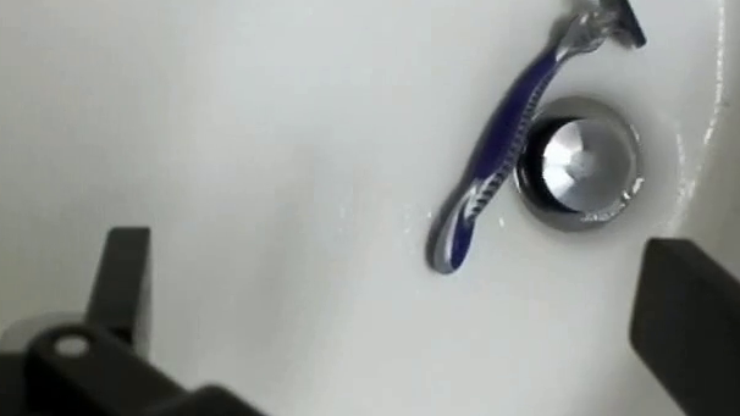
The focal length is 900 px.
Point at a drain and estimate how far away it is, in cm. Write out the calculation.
Location: (580, 164)
Edge pixels: (559, 228), (605, 105)
Apparent size = sqrt((605 - 559)^2 + (228 - 105)^2) = 131 px
Real size ≈ 5.0 cm
Depth = focal length * real size / apparent size = 900 * 5.0 / 131 = 34.4 cm
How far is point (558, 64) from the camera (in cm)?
33.9
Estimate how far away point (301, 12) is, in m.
0.326
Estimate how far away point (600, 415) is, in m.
0.339
